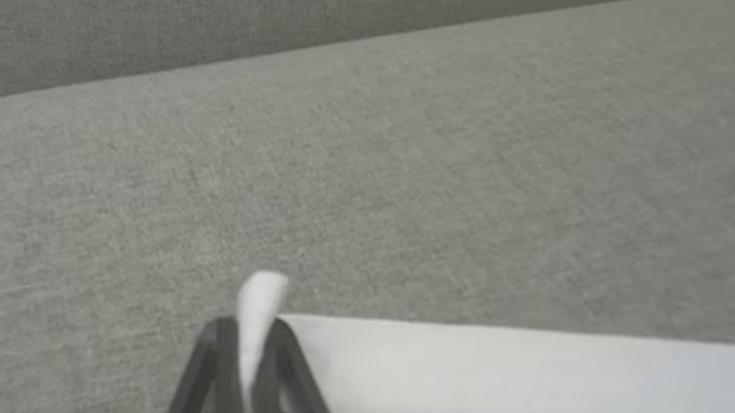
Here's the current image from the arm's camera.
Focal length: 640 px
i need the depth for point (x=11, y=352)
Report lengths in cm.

9.6

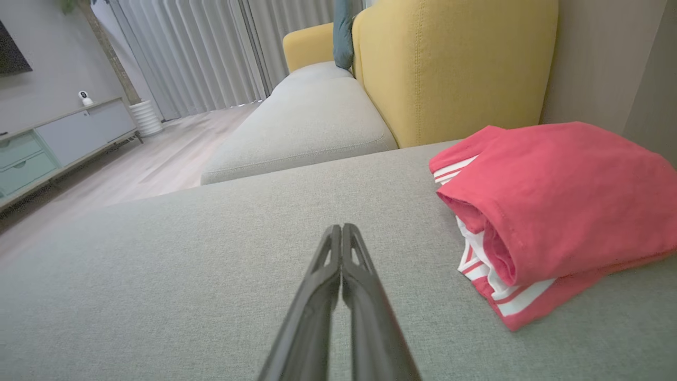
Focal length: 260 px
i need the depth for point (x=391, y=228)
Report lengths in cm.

29.4

